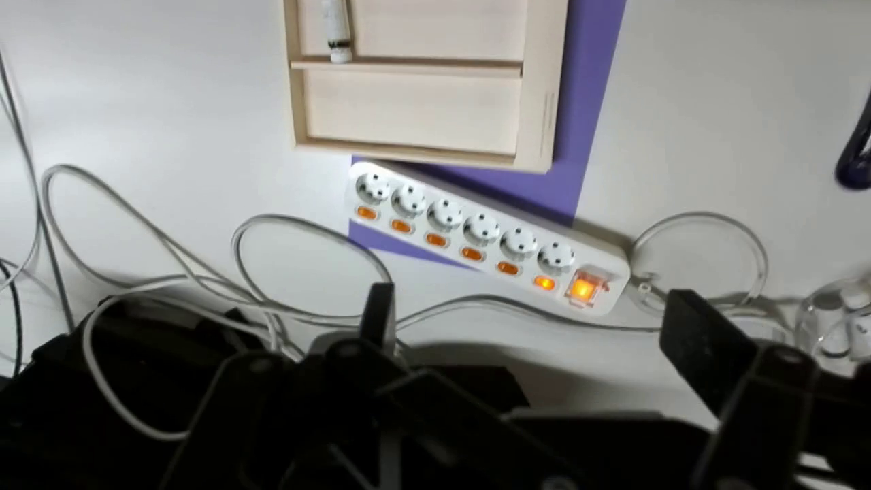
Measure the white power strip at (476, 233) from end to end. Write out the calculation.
Actual size: about 31.3 cm
Endpoints: (347, 185), (624, 288)
Size in pixels = sqrt((624 - 347)^2 + (288 - 185)^2) = 296 px
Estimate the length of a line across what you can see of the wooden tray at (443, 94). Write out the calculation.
Actual size: about 28.4 cm
Endpoints: (290, 86), (559, 86)
Size in pixels = 559 - 290 = 269 px
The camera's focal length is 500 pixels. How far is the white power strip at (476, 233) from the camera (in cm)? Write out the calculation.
Distance = focal length * actual size / size in pixels = 500 * 31.3 / 296 = 52.9 cm
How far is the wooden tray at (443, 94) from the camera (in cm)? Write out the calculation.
Distance = focal length * actual size / size in pixels = 500 * 28.4 / 269 = 52.8 cm
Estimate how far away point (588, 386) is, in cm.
62.0
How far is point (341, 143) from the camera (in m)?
0.560
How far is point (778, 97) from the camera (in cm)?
45.4
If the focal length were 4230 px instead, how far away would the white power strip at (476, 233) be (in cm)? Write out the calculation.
Distance = focal length * actual size / size in pixels = 4230 * 31.3 / 296 = 447.3 cm
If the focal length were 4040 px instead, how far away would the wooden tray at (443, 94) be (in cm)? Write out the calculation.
Distance = focal length * actual size / size in pixels = 4040 * 28.4 / 269 = 426.5 cm
